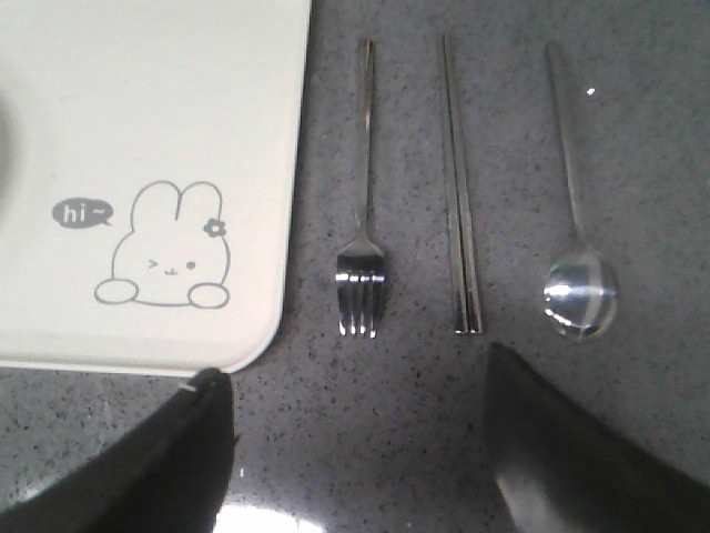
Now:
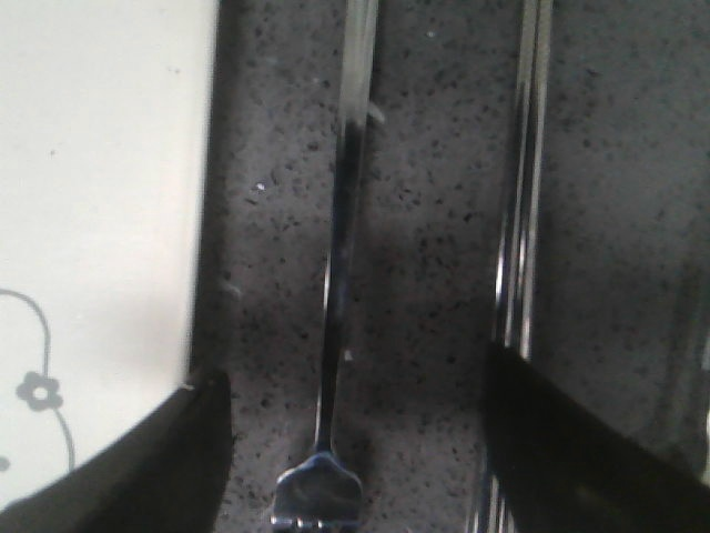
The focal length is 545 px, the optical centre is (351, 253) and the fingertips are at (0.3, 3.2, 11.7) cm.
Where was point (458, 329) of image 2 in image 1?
[430, 194]
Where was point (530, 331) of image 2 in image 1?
[469, 192]
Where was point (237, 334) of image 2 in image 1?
[314, 201]
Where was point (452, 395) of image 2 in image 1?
[430, 227]
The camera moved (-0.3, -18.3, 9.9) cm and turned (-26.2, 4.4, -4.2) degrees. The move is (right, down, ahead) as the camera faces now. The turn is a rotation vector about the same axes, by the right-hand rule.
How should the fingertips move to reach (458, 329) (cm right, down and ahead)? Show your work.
Same point in image 1: (430, 194)
Lens distortion: small
Without the rotation = (430, 194) rotated by (26.2, -4.4, 4.2) degrees = (412, -84)
Parallax in y = -84 − 329 = -413 px
Pixels from centre = -84 − 253 = -337 px
Depth = (focal length × move down − pixels from centre × move ahead) ÷ parallax = (545 × (-18.3) − (-337) × 9.9) ÷ (-413) = (-9973.5 − (-3336.3)) ÷ (-413) = -6637.2 ÷ (-413) = 16.1 cm
Right of the camera = (x − centre x) × depth ÷ focal length = (458 − 351) × 16.1 ÷ 545 = 3.2 cm
Down from the camera = (y − centre y) × depth ÷ focal length = (329 − 253) × 16.1 ÷ 545 = 2.2 cm
From the fingertips = (right, down, depth) − fingertips = (3.2, 2.2, 16.1) − (0.3, 3.2, 11.7) = (2.9, -1.0, 4.4) cm
Is that point where the fingertips would close? no
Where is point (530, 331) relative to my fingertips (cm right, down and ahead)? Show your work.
Same point in image 1: (469, 192)
Lens distortion: small
Without the rotation = (469, 192) rotated by (26.2, -4.4, 4.2) degrees = (457, -82)
Parallax in y = -82 − 331 = -413 px
Pixels from centre = -82 − 253 = -335 px
Depth = (focal length × move down − pixels from centre × move ahead) ÷ parallax = (545 × (-18.3) − (-335) × 9.9) ÷ (-413) = (-9973.5 − (-3316.5)) ÷ (-413) = -6657 ÷ (-413) = 16.1 cm
Right of the camera = (x − centre x) × depth ÷ focal length = (530 − 351) × 16.1 ÷ 545 = 5.3 cm
Down from the camera = (y − centre y) × depth ÷ focal length = (331 − 253) × 16.1 ÷ 545 = 2.3 cm
From the fingertips = (right, down, depth) − fingertips = (5.3, 2.3, 16.1) − (0.3, 3.2, 11.7) = (5.0, -0.9, 4.4) cm
Is that point where the fingertips would close? no
